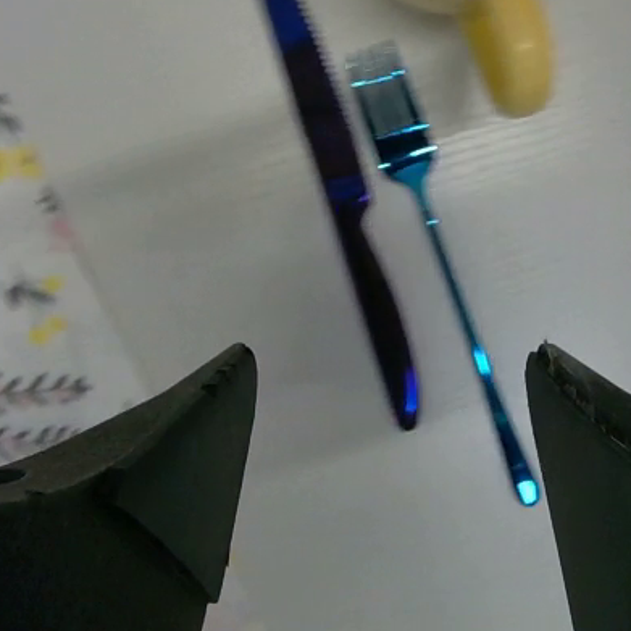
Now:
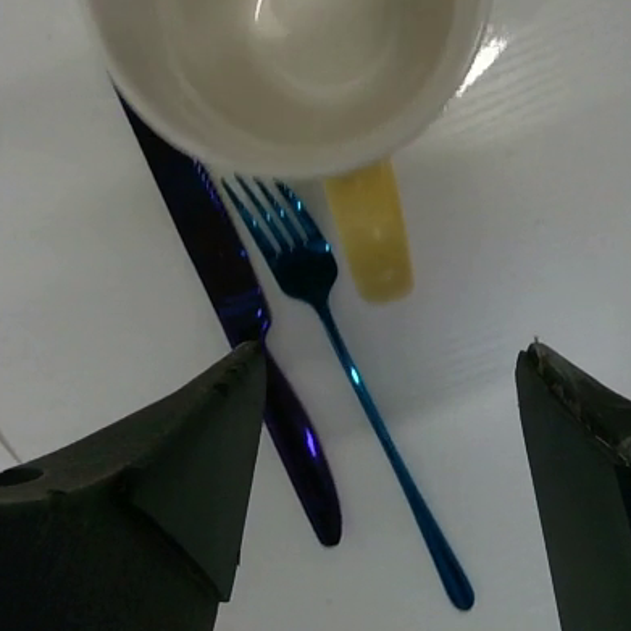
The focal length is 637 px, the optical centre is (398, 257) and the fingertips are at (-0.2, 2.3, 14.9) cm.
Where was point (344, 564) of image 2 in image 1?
[420, 446]
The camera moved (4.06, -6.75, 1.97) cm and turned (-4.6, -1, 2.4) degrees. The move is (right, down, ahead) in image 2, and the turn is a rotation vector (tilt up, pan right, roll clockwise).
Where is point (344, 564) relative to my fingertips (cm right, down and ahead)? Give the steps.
Match in image 1: (420, 446)
Lens distortion: small
With the camera's turn undone = (420, 446) rotated by (4.6, 1, -2.4) degrees = (437, 390)
Parallax in y = 390 - 564 = -174 px
Pixels from centre = 390 - 257 = 133 px
Depth = (focal length × move down - pixels from centre × move ahead) / parallax = (637 × (-6.75) - 133 × 1.97) / (-174) = (-4299.75 - 262.01) / (-174) = -4561.76 / (-174) = 26.2 cm
Right of the camera = (x - centre x) × depth / focal length = (344 - 398) × 26.2 / 637 = -2.2 cm
Down from the camera = (y - centre y) × depth / focal length = (564 - 257) × 26.2 / 637 = 12.6 cm
From the fingertips = (right, down, depth) - fingertips = (-2.2, 12.6, 26.2) - (-0.2, 2.3, 14.9) = (-2.0, 10.3, 11.3) cm
If I closed now, would that point be between the fingertips? no
